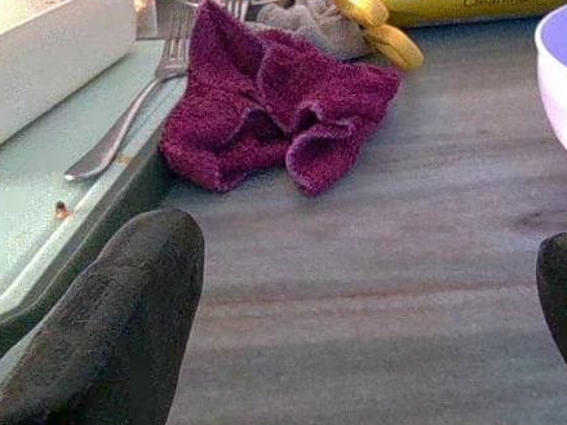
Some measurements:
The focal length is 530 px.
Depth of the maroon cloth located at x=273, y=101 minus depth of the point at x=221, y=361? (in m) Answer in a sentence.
I'd say 0.097 meters.

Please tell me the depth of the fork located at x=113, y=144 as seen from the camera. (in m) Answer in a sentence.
I'd estimate 0.268 meters.

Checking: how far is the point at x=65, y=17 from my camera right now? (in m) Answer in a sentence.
The depth is 0.306 meters.

